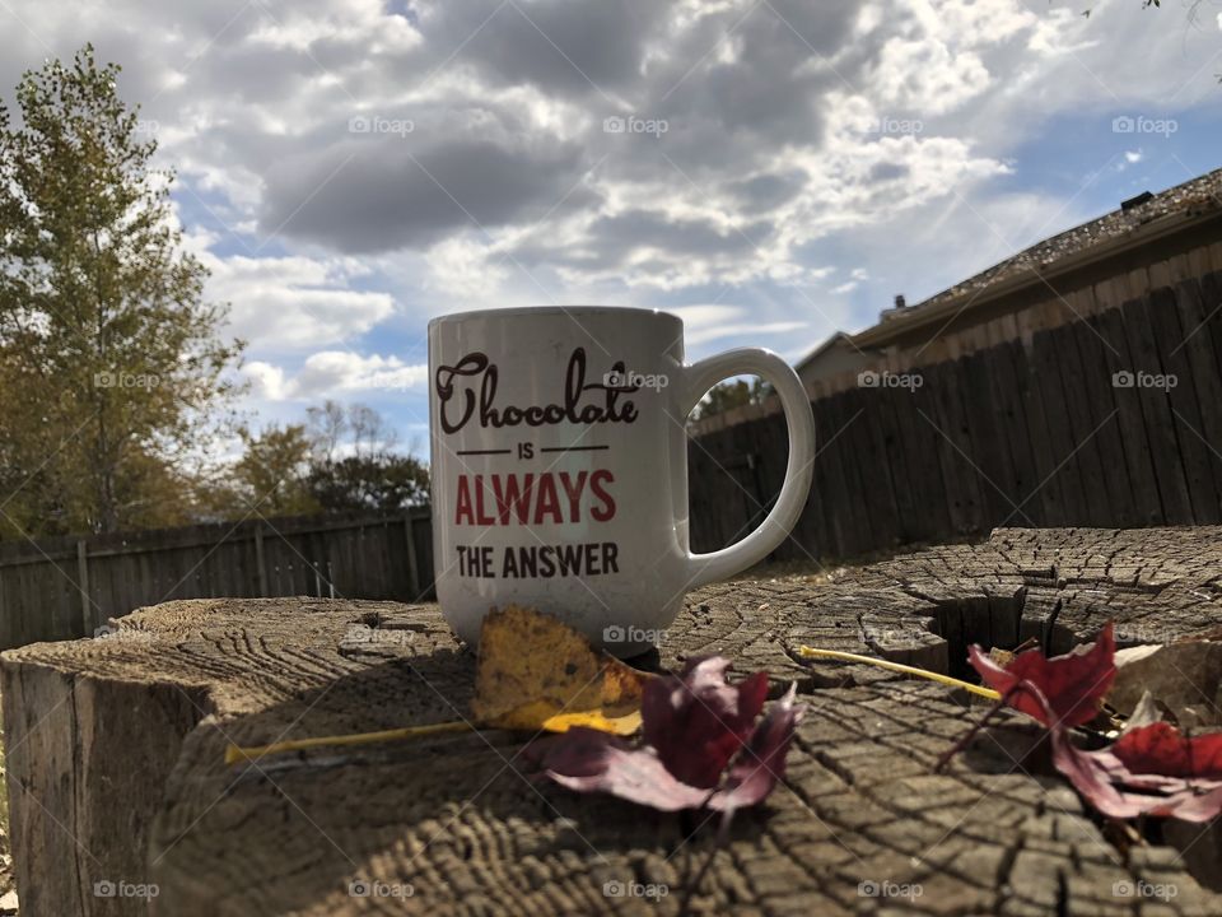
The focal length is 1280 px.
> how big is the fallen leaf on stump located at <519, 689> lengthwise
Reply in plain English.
The length of the fallen leaf on stump located at <519, 689> is about 12.3 centimetres.
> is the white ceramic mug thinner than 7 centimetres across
No
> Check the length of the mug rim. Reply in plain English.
Measured end to end, the mug rim is approximately 8.5 centimetres.
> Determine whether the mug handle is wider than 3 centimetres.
Yes
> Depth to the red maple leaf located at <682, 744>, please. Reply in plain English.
From where the picture was taken, the red maple leaf located at <682, 744> is about 31.8 centimetres away.
